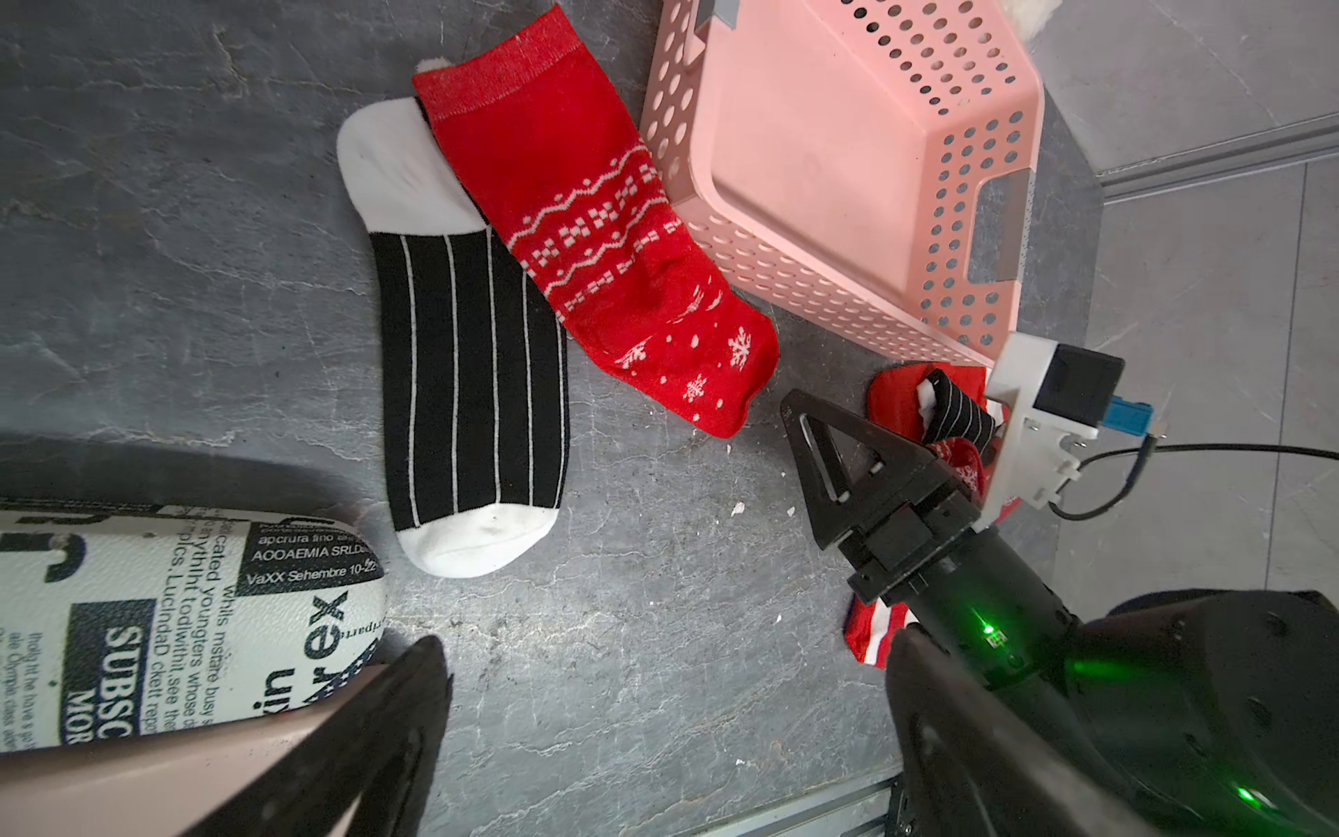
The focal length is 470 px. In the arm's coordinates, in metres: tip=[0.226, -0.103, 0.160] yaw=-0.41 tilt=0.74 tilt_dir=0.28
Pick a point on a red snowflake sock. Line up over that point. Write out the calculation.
Red snowflake sock: pixel (546, 152)
Where the gripper would land: (494, 519)
Error right in the picture ~ 0.021 m
Error up in the picture ~ 0.149 m
Picture right, in the arm's axes = (cos(yaw), sin(yaw)) = (cos(-0.41), sin(-0.41)) = (0.917, -0.399)
Picture up, in the arm's axes = (-sin(yaw), cos(yaw)) = (0.399, 0.917)
Move = error right * picture right + error up * picture up = 0.021 * (0.917, -0.399) + 0.149 * (0.399, 0.917) = (0.079, 0.128) m
Goal = tip + move = (0.226, -0.103) + (0.079, 0.128) = (0.305, 0.025) m
Length of the move = sqrt(0.079**2 + 0.128**2) = 0.150 m
Lined up before the move (within 0.02 m)? 0.150 >= 0.02, so no
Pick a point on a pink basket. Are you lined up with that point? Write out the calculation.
Pink basket: pixel (834, 120)
Where the gripper would land: (494, 519)
Error right in the picture ~ 0.240 m
Error up in the picture ~ 0.232 m
Picture right, in the arm's axes = (cos(yaw), sin(yaw)) = (cos(-0.41), sin(-0.41)) = (0.917, -0.399)
Picture up, in the arm's axes = (-sin(yaw), cos(yaw)) = (0.399, 0.917)
Move = error right * picture right + error up * picture up = 0.240 * (0.917, -0.399) + 0.232 * (0.399, 0.917) = (0.313, 0.117) m
Goal = tip + move = (0.226, -0.103) + (0.313, 0.117) = (0.539, 0.014) m
Length of the move = sqrt(0.313**2 + 0.117**2) = 0.334 m
Lined up (within 0.02 m)? 0.334 >= 0.02, so no
